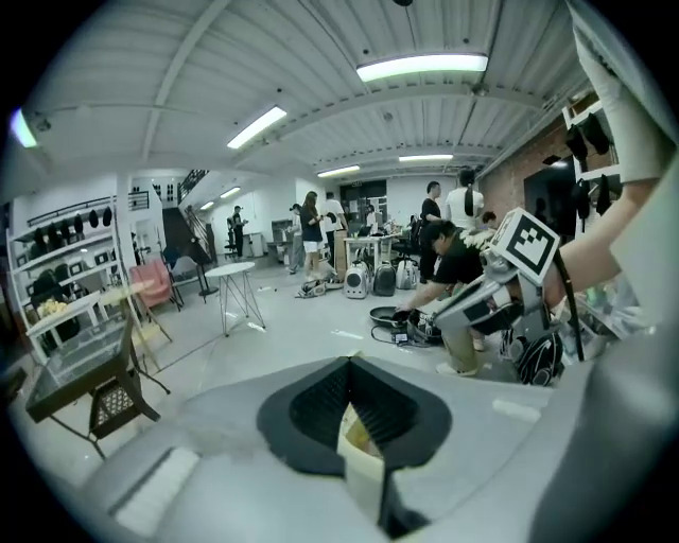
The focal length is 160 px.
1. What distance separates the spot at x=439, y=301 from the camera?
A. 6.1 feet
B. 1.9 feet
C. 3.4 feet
A.
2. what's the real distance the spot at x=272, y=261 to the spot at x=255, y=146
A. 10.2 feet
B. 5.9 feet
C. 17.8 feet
A.
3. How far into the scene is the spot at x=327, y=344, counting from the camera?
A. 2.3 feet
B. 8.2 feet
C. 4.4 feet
C.
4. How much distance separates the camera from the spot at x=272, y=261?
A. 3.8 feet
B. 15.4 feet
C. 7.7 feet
B.
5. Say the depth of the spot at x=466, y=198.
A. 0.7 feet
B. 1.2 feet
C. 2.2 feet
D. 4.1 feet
D.
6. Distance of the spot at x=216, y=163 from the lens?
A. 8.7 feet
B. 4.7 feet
A.
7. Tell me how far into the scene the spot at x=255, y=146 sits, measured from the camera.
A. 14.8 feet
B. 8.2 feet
B.
